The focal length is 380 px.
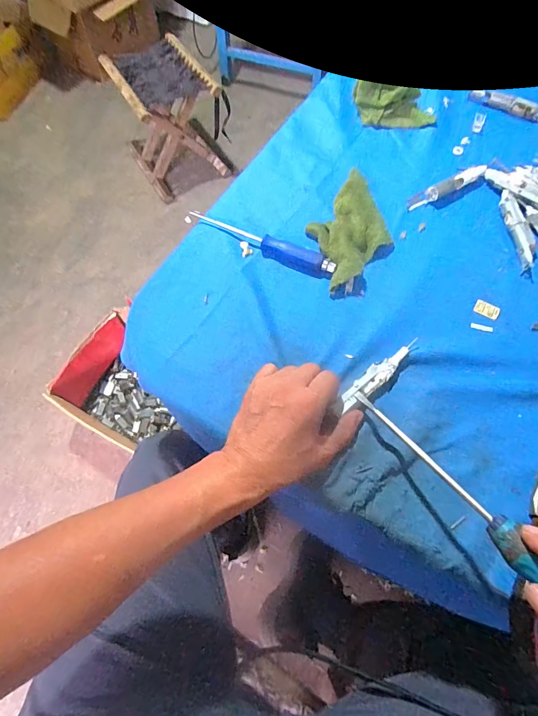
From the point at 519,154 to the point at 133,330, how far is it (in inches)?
21.85

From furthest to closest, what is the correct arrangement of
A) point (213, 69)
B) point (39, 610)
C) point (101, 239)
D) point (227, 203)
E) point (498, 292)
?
point (213, 69) → point (101, 239) → point (227, 203) → point (498, 292) → point (39, 610)

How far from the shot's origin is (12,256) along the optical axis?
1.221m

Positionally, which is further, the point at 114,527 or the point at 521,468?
the point at 521,468

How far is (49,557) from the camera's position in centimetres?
25.3

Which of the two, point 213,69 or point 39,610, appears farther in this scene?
point 213,69

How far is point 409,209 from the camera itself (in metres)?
0.484

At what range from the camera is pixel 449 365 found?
391mm

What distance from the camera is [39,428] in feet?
3.305

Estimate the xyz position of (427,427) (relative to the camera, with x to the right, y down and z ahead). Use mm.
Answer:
(152, 67, 365)

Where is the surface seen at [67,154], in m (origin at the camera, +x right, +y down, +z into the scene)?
(-0.762, -0.771, 1.437)

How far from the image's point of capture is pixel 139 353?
399mm

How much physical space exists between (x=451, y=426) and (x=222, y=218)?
35.0 centimetres

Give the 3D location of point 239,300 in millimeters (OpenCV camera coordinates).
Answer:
(-33, -65, 426)

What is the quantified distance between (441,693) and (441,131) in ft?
2.319

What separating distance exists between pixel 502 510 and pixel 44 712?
0.452 metres

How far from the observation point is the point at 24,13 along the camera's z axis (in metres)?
1.424

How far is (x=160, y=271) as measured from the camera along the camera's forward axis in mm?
440

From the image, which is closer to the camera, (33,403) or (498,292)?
(498,292)

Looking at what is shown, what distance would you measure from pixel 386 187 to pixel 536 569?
44.8 centimetres

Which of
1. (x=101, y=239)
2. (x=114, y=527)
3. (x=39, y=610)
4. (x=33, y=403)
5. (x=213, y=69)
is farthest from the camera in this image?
(x=213, y=69)

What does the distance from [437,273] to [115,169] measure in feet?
4.351

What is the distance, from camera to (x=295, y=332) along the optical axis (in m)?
0.404
